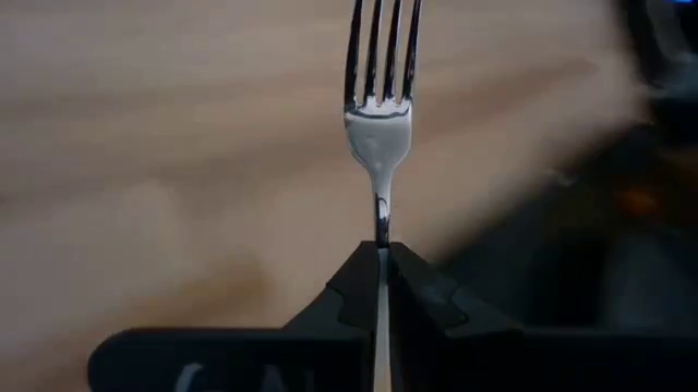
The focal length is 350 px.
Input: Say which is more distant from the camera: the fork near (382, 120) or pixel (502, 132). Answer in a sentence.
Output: Pixel (502, 132) is deeper.
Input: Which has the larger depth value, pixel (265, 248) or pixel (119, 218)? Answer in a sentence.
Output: That would be pixel (265, 248).
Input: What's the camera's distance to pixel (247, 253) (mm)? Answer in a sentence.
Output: It's 159 millimetres away.
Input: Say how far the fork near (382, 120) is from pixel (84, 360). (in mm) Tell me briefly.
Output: Roughly 132 millimetres.
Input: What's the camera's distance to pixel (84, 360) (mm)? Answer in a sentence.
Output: I'd estimate 122 millimetres.
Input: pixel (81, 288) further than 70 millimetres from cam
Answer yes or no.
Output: Yes
